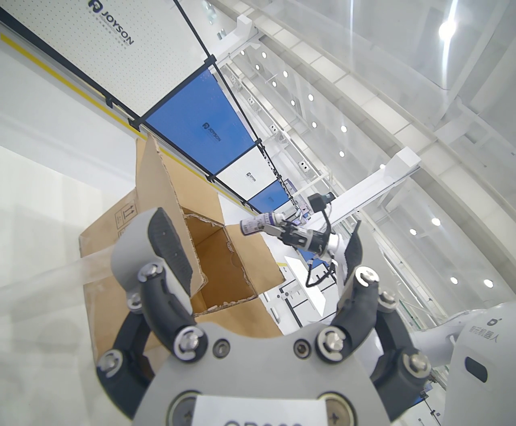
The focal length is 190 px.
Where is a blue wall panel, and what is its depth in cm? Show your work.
Location: (200, 126)
Edge pixels: (174, 148), (230, 104)
Size in the image = sqrt((230 - 174)**2 + (148 - 104)**2) = 71 px
Actual size ~ 92.6 cm
Depth = focal length * actual size / size in the image = 190 * 92.6 / 71 = 247.8 cm
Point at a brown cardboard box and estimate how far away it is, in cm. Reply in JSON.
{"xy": [120, 219], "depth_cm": 30.5}
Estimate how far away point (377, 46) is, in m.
3.982
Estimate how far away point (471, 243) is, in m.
4.332
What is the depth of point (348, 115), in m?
5.553
